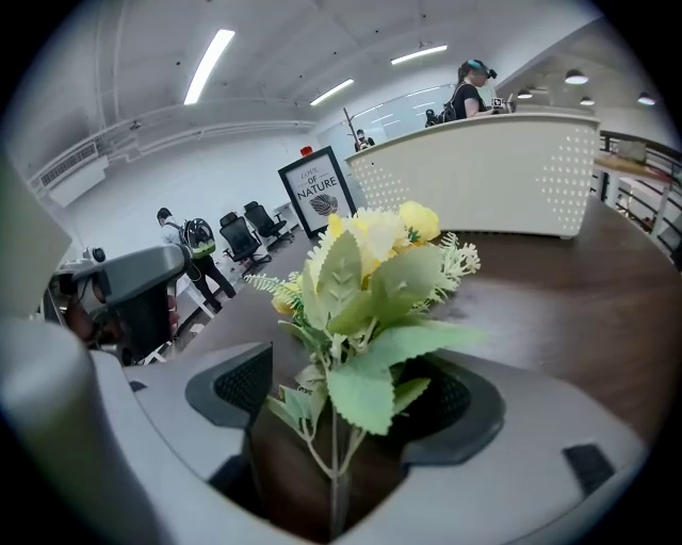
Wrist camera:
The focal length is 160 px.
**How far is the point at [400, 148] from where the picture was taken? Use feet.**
0.6 ft.

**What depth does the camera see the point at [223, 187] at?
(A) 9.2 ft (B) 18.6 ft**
A

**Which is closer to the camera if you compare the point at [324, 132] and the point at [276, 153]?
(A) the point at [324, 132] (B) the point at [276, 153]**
B

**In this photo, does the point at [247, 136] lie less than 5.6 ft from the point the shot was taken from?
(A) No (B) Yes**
A

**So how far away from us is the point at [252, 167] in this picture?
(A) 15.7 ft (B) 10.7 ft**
B

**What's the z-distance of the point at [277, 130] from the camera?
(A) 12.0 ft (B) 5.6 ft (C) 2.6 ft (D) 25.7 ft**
A

